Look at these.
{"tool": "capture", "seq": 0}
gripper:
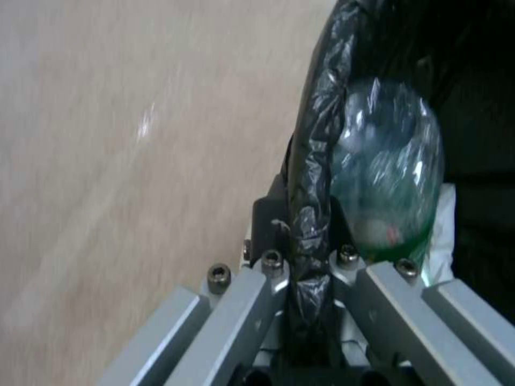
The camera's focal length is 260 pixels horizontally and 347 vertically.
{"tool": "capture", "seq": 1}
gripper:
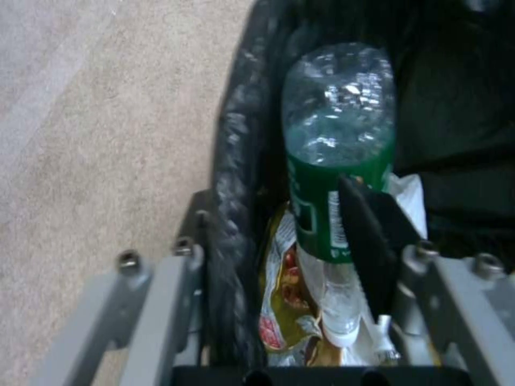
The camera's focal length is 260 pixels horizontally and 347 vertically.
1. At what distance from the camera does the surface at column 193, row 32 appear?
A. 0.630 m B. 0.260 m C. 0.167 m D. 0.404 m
D
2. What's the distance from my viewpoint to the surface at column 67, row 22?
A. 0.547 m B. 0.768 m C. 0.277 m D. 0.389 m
D
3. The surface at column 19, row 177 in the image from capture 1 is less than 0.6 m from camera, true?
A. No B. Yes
B
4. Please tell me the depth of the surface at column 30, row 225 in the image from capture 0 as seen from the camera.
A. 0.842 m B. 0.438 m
B
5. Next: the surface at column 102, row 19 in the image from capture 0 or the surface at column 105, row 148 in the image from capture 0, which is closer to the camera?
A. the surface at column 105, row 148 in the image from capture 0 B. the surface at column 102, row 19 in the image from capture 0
A
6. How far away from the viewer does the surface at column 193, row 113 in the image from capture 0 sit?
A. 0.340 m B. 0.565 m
B
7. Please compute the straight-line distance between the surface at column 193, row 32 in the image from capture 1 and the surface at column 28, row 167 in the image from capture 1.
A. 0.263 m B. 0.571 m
A
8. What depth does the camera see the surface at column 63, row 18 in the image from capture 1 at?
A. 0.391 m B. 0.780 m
A
